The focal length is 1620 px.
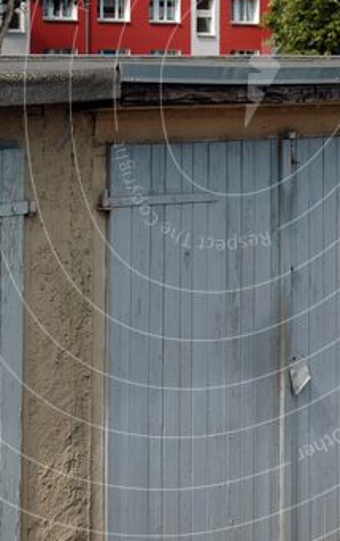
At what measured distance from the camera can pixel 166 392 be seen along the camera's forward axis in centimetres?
946

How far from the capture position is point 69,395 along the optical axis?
29.2 ft

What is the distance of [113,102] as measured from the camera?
8.77 meters

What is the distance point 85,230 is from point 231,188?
121 centimetres

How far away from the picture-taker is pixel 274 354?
10.2 metres

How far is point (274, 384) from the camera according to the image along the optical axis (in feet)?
33.4

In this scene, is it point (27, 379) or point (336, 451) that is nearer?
point (27, 379)

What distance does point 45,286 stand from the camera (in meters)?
8.74

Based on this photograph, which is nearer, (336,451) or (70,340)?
(70,340)

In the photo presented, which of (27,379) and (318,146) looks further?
(318,146)

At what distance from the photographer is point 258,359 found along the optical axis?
10059 mm

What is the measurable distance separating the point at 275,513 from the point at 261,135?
2.35 meters

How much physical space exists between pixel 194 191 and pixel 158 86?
36.1 inches

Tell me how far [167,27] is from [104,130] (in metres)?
53.0

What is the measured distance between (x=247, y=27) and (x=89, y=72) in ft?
189

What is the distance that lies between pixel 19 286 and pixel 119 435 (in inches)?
45.4

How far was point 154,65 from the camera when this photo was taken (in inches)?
342

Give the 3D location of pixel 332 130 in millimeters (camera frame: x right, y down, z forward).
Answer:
(1051, -900, 10427)

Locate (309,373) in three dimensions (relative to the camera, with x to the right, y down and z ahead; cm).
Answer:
(88, 65, 1036)

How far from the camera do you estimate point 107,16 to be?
60.6 m

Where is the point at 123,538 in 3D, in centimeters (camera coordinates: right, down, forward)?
(-26, 149, 925)
